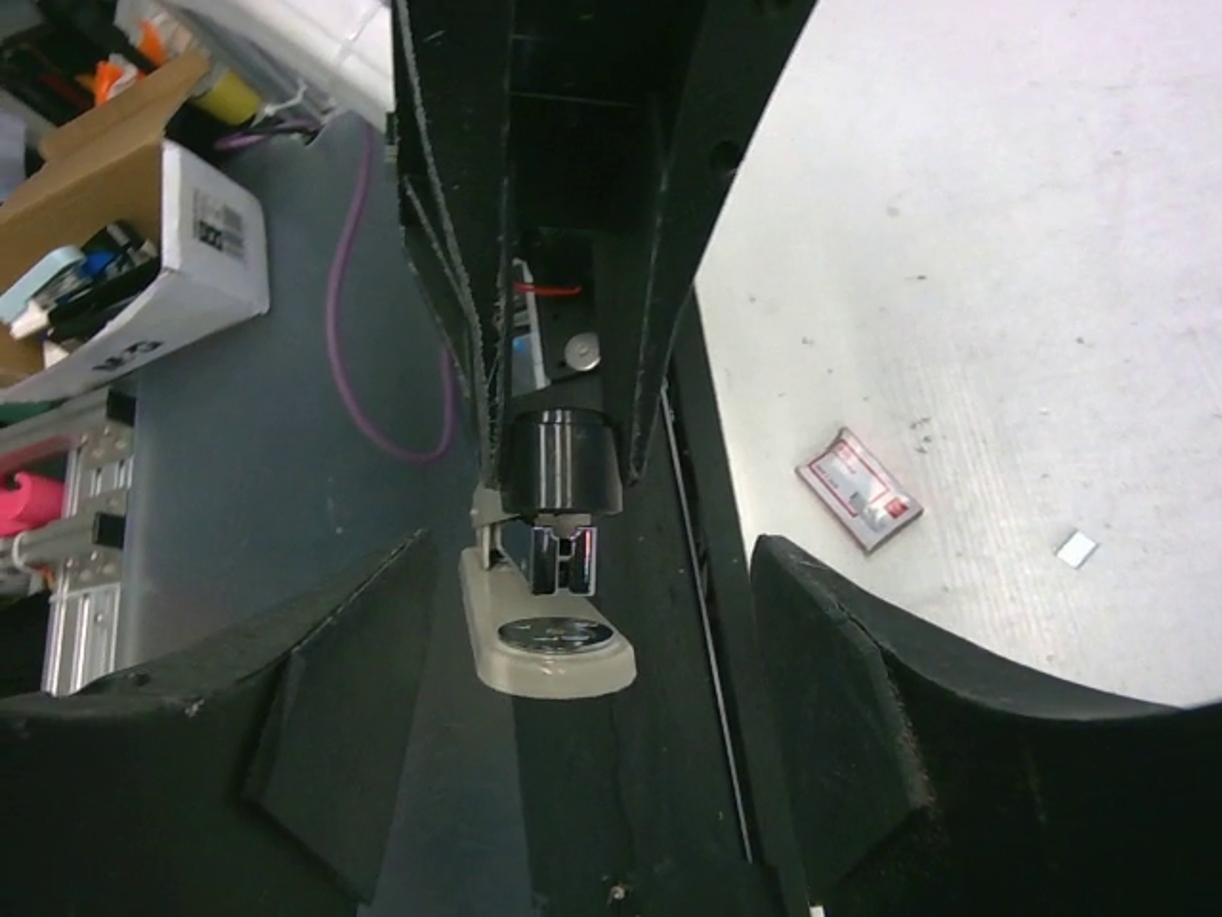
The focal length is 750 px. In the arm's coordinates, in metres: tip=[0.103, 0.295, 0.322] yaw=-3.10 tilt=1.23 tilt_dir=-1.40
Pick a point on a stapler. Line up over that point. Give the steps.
Stapler: pixel (554, 614)
Where the gripper would land: (797, 659)
Error right in the image ≈ -0.022 m
Error up in the image ≈ -0.007 m, after correcting for the viewing angle (in raw pixels, the point is above the landing spot)
Image right, in the arm's axes = (cos(yaw), sin(yaw)) = (cos(-3.10), sin(-3.10)) = (-0.999, -0.042)
Image up, in the arm's axes = (-sin(yaw), cos(yaw)) = (0.042, -0.999)
Move = error right × image right + error up × image up = -0.022 × (-0.999, -0.042) + (-0.007) × (0.042, -0.999) = (0.022, 0.008) m
Target = tip + move = (0.103, 0.295) + (0.022, 0.008) = (0.125, 0.303) m
Distance to move = √(0.022² + 0.008²) = 0.023 m
Already lined up (within 0.02 m)? 0.023 ≥ 0.02, so no
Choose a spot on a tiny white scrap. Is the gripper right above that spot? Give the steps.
Tiny white scrap: pixel (1077, 549)
Where the gripper would land: (797, 659)
Error right in the image ≈ 0.152 m
Error up in the image ≈ 0.053 m
Image right, in the arm's axes = (cos(yaw), sin(yaw)) = (cos(-3.10), sin(-3.10)) = (-0.999, -0.042)
Image up, in the arm's axes = (-sin(yaw), cos(yaw)) = (0.042, -0.999)
Move = error right × image right + error up × image up = 0.152 × (-0.999, -0.042) + 0.053 × (0.042, -0.999) = (-0.150, -0.059) m
Target = tip + move = (0.103, 0.295) + (-0.150, -0.059) = (-0.047, 0.236) m
Distance to move = √((-0.150)² + (-0.059)²) = 0.161 m
Lined up (within 0.02 m)? 0.161 ≥ 0.02, so no
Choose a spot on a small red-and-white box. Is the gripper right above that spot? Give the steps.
Small red-and-white box: pixel (856, 490)
Where the gripper would land: (797, 659)
Error right in the image ≈ 0.043 m
Error up in the image ≈ 0.094 m
Image right, in the arm's axes = (cos(yaw), sin(yaw)) = (cos(-3.10), sin(-3.10)) = (-0.999, -0.042)
Image up, in the arm's axes = (-sin(yaw), cos(yaw)) = (0.042, -0.999)
Move = error right × image right + error up × image up = 0.043 × (-0.999, -0.042) + 0.094 × (0.042, -0.999) = (-0.039, -0.096) m
Target = tip + move = (0.103, 0.295) + (-0.039, -0.096) = (0.064, 0.199) m
Distance to move = √((-0.039)² + (-0.096)²) = 0.104 m
Lined up (within 0.02 m)? 0.104 ≥ 0.02, so no
